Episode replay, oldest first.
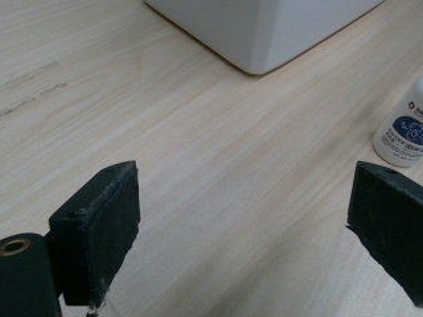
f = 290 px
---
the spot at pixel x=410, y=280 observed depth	6.4 cm.
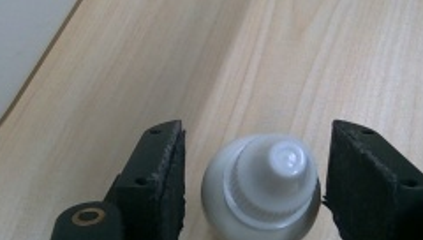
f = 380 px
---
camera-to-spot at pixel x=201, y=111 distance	15.7 cm.
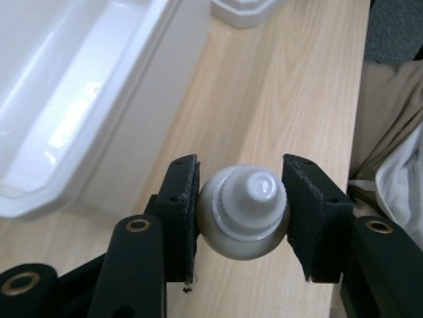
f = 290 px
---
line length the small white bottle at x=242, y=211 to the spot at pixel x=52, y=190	7.9 cm.
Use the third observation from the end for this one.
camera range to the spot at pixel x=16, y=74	21.3 cm.
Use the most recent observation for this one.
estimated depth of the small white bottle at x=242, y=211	8.0 cm.
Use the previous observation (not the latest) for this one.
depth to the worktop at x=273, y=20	17.0 cm.
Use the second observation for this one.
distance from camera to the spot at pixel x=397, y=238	7.1 cm.
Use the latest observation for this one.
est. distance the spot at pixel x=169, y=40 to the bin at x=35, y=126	15.9 cm.
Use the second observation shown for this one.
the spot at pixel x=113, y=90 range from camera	15.9 cm.
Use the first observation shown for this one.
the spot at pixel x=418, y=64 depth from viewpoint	23.4 cm.
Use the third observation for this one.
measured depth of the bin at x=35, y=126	26.4 cm.
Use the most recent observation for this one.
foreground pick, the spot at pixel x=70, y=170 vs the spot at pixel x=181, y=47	The spot at pixel x=70, y=170.
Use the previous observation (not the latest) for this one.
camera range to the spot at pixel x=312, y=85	16.1 cm.
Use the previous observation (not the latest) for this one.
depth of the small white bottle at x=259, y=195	8.3 cm.
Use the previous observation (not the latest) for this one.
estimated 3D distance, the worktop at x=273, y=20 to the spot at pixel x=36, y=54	10.0 cm.
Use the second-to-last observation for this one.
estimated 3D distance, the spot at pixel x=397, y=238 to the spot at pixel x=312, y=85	9.8 cm.
